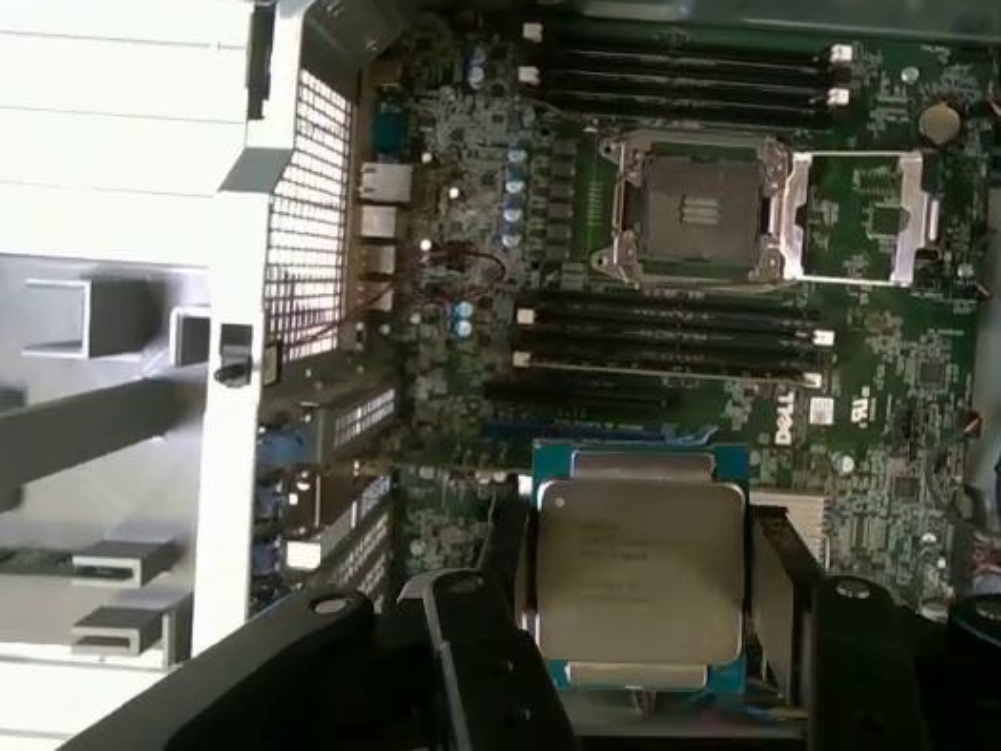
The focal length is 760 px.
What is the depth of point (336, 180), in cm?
32.2
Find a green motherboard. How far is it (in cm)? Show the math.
Pixel: (586, 284)
Opposite edges: (368, 287), (975, 326)
Apparent size = √((975 - 368)² + (326 - 287)²) = 608 px
Actual size ≈ 29.8 cm
Depth = focal length · actual size / apparent size = 760 · 29.8 / 608 = 37.2 cm
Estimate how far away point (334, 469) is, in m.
0.287
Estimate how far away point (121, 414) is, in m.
0.361
